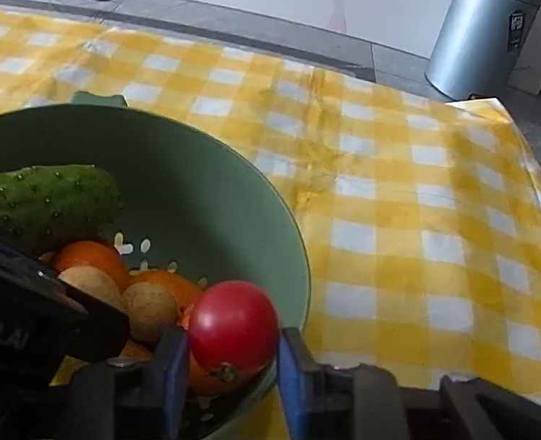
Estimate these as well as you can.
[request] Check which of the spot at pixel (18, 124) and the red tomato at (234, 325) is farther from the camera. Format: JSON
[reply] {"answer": "spot at pixel (18, 124)"}
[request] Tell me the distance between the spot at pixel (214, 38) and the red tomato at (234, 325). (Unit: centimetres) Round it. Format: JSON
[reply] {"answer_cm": 145}
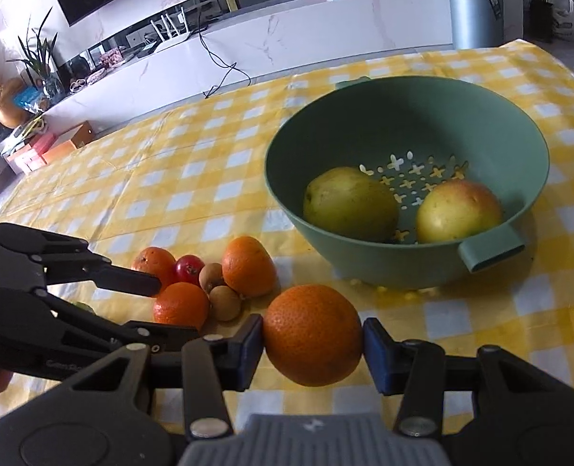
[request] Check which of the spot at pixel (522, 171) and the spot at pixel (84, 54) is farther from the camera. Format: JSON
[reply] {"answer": "spot at pixel (84, 54)"}
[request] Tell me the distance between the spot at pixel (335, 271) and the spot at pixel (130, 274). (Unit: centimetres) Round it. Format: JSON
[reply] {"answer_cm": 16}
